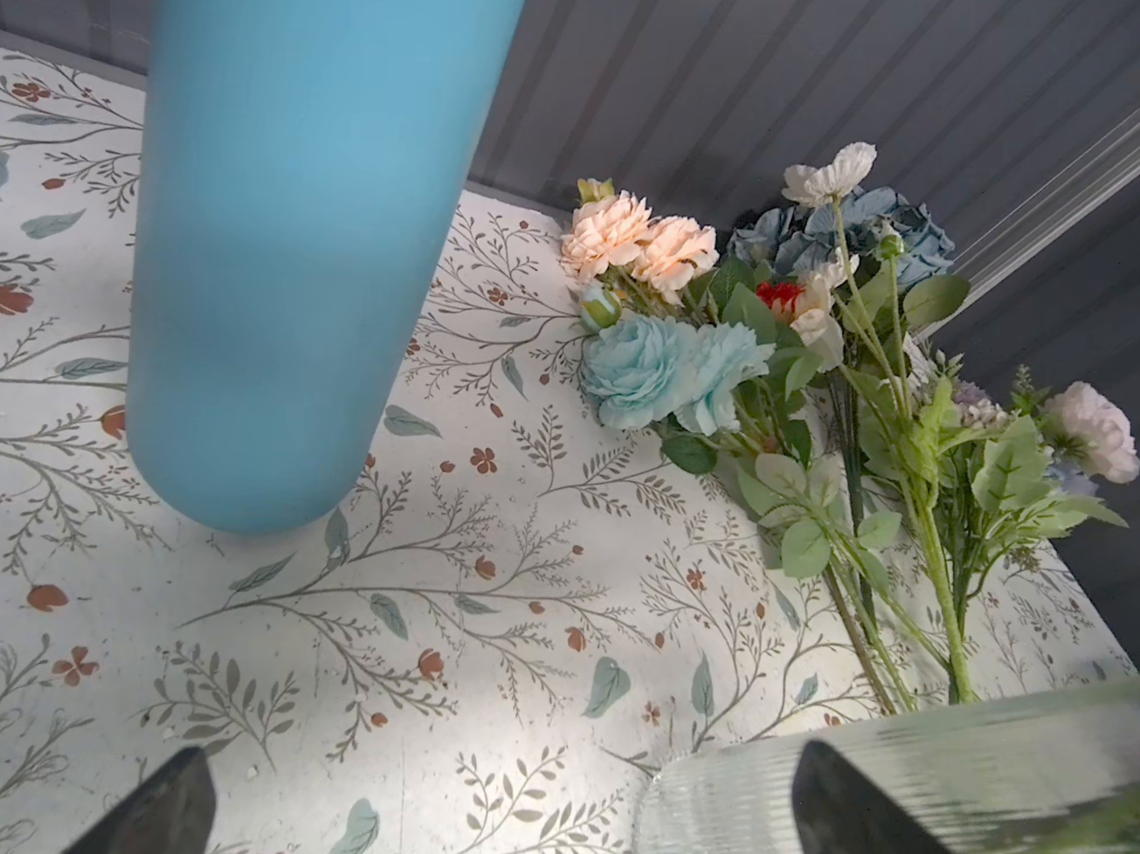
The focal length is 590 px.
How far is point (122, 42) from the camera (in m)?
0.39
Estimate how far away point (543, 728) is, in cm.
26.1
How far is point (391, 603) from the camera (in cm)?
26.2
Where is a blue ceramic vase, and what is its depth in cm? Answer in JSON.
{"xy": [334, 28], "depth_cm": 11.1}
